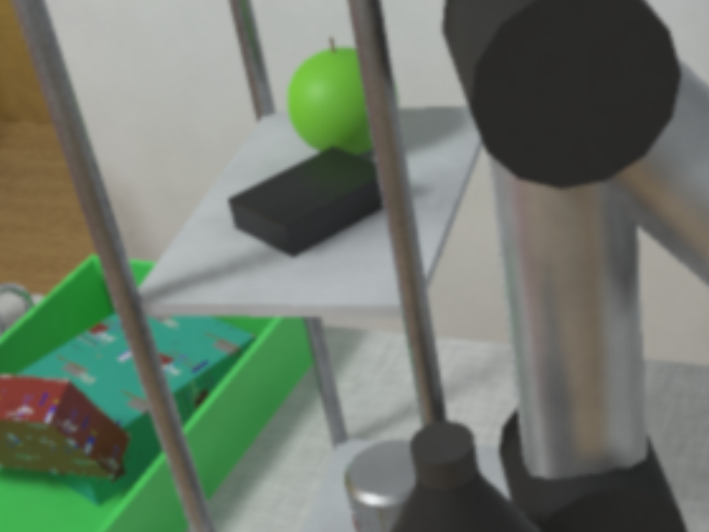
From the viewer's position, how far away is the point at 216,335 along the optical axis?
3.684 ft

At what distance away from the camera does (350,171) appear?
737 millimetres

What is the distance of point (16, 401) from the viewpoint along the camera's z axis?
93.5cm

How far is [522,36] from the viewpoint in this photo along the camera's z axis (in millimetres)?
486

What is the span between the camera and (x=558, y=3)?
0.480 m

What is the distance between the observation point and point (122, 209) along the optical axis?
62.90 inches

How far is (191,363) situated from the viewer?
3.578ft
